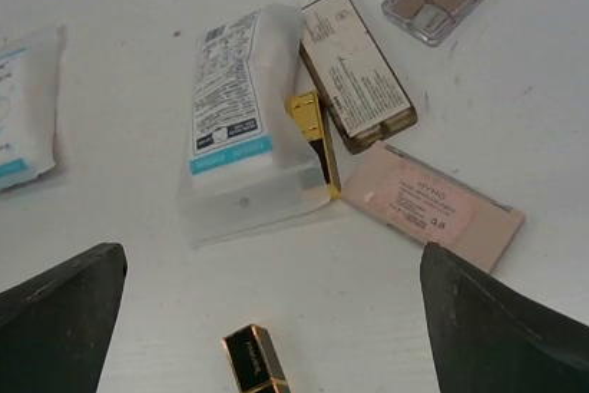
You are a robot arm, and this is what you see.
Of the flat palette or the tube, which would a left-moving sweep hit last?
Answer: The tube.
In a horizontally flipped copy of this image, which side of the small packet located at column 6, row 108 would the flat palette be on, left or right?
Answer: Left.
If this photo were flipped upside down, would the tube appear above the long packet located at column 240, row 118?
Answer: Yes.
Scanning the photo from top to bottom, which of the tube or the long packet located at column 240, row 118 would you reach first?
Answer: The long packet.
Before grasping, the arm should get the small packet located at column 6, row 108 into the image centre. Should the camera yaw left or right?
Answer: Left.
